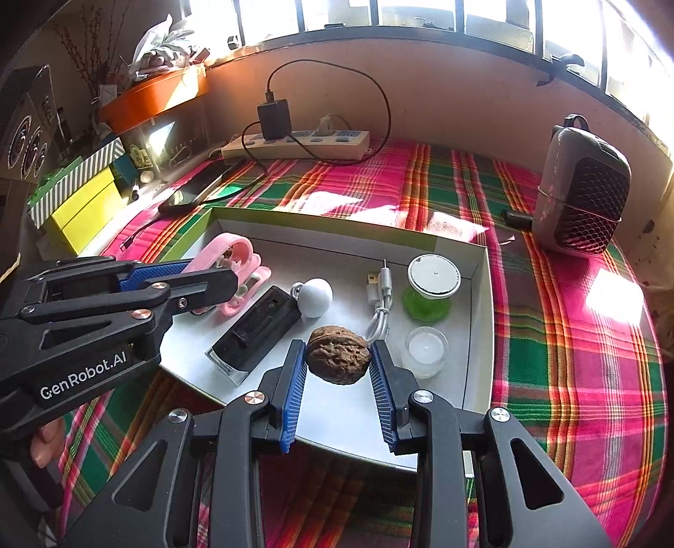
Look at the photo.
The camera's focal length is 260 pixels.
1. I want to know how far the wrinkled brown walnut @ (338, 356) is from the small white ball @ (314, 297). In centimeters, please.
6.3 cm
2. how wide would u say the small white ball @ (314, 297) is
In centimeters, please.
2.3 cm
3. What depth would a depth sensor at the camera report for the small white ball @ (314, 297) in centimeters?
16.2 cm
